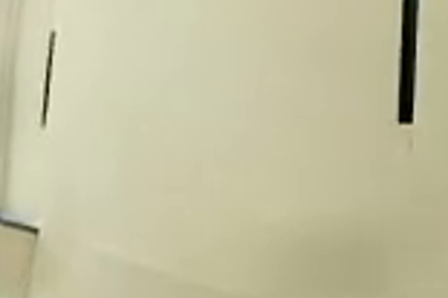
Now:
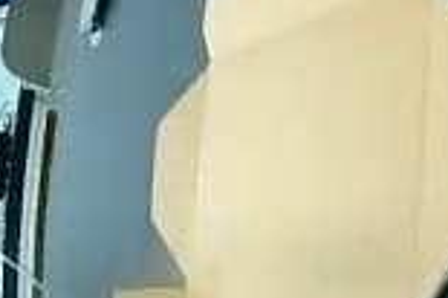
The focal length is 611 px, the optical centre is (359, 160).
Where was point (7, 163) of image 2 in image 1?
out of view
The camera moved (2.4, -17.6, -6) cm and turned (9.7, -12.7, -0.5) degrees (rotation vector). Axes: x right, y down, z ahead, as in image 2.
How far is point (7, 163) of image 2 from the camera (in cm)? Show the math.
In image 1: out of view, so can't triangulate
Depth by eye ≈ 126.6 cm
